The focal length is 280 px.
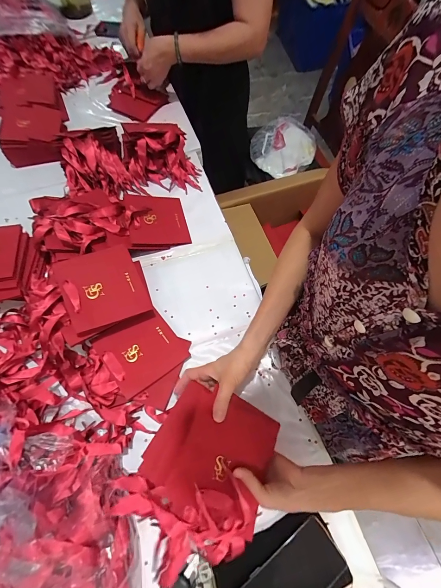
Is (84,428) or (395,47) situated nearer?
(395,47)

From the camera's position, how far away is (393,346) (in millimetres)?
221

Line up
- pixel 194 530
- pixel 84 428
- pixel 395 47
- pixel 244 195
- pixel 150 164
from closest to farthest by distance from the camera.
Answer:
pixel 395 47 → pixel 194 530 → pixel 84 428 → pixel 150 164 → pixel 244 195

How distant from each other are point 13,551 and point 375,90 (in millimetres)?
708

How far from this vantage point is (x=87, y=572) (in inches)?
13.97

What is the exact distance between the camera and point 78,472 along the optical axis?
0.443 meters

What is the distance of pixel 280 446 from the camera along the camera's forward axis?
0.492 meters

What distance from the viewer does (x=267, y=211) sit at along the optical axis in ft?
3.443

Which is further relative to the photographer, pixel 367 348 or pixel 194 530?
pixel 194 530

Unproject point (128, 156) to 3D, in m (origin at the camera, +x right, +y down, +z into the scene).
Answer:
(-0.231, -0.344, 0.708)

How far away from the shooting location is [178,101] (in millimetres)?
894

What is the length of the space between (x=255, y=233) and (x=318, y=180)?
29.1 cm

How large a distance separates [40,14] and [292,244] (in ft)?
4.158

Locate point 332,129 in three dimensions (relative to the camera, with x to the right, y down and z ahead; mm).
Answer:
(525, -766, 1323)

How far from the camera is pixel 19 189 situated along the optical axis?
0.759m

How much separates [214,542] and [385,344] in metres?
0.353

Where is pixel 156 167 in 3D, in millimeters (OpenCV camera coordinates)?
(-163, -321, 721)

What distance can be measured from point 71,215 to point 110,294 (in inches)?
7.96

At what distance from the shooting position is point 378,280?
23.2cm

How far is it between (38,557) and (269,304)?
502 millimetres

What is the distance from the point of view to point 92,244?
1.884 ft

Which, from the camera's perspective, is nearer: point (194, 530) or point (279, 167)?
point (194, 530)

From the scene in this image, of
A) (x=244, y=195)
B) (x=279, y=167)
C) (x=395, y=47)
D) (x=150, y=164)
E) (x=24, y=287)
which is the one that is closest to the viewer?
(x=395, y=47)
